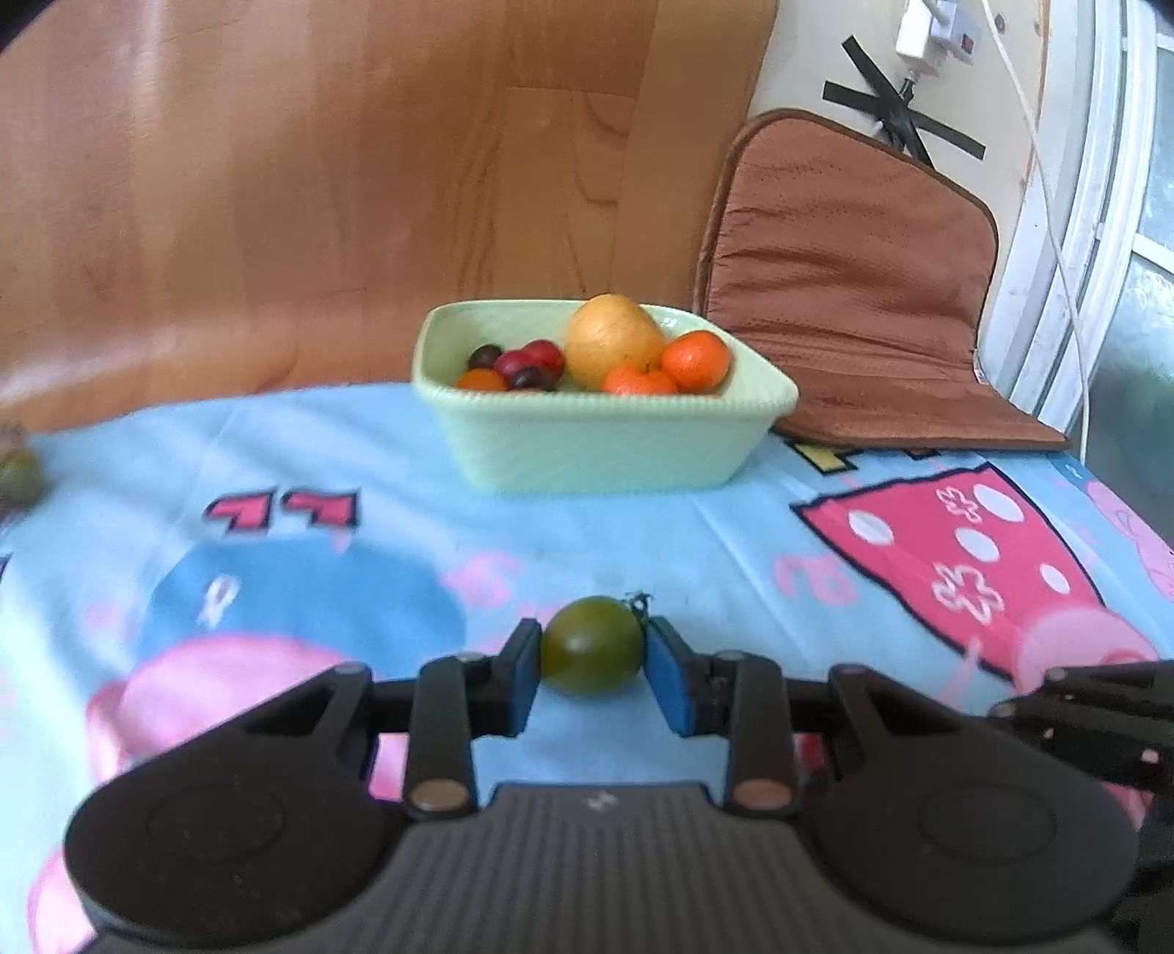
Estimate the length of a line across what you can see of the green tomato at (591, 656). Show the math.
Actual size ≈ 2.7 cm
Opposite edges: (591, 696), (593, 597)
Apparent size = sqrt((593 - 591)^2 + (696 - 597)^2) = 99 px
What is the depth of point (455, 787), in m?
0.06
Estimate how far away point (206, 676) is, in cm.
13.6
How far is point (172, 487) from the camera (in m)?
0.21
